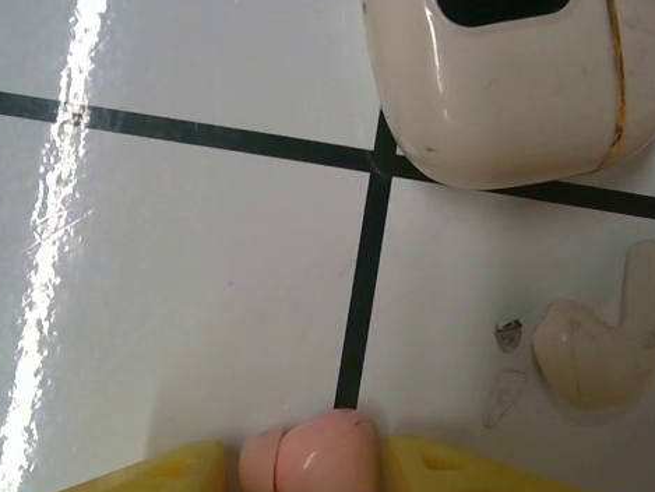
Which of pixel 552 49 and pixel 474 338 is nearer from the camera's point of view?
pixel 552 49

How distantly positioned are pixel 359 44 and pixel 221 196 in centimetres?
3.6

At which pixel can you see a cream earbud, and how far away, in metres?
(605, 348), 0.093 metres

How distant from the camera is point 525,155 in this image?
0.083 m

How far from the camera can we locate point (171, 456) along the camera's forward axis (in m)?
0.080

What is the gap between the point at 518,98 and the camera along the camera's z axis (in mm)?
79

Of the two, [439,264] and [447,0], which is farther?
[439,264]

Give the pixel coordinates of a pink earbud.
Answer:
(312, 471)

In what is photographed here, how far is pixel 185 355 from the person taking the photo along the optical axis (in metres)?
0.093

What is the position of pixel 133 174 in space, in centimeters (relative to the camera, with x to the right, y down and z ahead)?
(-3.4, -1.2, 9.4)

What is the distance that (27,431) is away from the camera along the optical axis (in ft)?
0.298

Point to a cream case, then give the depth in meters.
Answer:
(521, 62), 0.077 meters

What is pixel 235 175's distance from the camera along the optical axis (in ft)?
0.313

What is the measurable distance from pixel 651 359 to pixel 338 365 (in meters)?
0.055

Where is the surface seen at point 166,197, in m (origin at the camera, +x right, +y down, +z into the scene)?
(-0.028, -0.008, 0.094)

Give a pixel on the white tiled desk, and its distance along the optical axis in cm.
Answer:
[124,315], 9.3 cm

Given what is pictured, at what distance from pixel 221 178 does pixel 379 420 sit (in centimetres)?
5.0

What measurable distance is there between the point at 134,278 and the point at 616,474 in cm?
9.1

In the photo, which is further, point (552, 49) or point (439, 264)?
point (439, 264)

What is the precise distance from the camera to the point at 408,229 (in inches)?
3.84

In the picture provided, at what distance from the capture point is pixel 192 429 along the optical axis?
0.093 m
